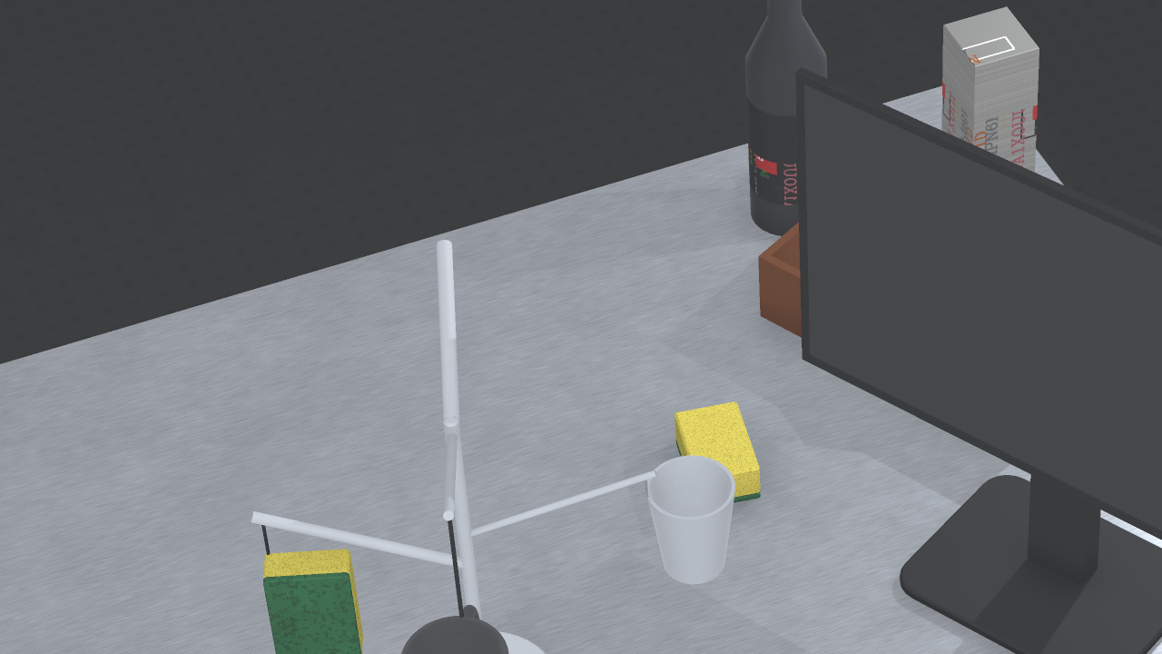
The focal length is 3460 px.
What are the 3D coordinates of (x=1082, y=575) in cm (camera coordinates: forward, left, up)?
(294.7, -42.8, -21.2)

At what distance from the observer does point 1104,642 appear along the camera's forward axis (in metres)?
2.907

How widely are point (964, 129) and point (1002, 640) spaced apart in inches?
22.84

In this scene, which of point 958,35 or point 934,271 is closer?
point 934,271

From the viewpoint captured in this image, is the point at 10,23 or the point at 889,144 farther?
the point at 10,23

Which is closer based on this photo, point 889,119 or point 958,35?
point 889,119

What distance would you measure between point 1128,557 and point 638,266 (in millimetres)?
588

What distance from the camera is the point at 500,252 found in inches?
131.08

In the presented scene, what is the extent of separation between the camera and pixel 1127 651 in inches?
114.09

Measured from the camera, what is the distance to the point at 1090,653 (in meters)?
2.899

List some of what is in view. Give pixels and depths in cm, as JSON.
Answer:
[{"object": "sponge", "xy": [721, 444], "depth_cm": 306.6}, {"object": "cup", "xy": [692, 516], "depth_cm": 282.6}]

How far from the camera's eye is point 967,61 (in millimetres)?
3221

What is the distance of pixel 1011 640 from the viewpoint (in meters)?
2.915

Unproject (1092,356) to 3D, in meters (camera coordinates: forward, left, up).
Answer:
(2.756, -0.408, -0.024)

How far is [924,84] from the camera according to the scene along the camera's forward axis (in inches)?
186.66

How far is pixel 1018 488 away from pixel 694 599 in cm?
30.7

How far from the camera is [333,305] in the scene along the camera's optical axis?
3.288m

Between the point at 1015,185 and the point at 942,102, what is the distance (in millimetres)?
626
